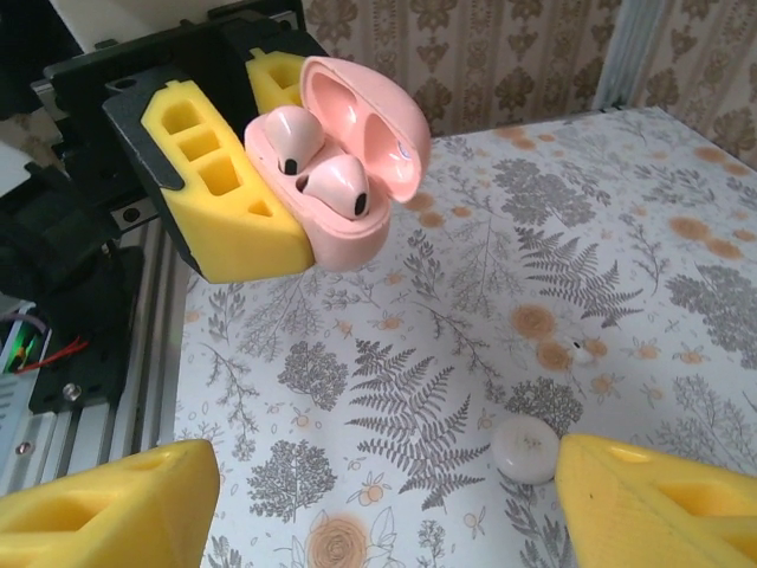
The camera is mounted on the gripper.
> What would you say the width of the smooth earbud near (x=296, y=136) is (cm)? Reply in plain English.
My estimate is 1.3 cm.
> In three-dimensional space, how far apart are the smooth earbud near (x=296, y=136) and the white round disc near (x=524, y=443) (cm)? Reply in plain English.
Best guess: 28.3 cm.
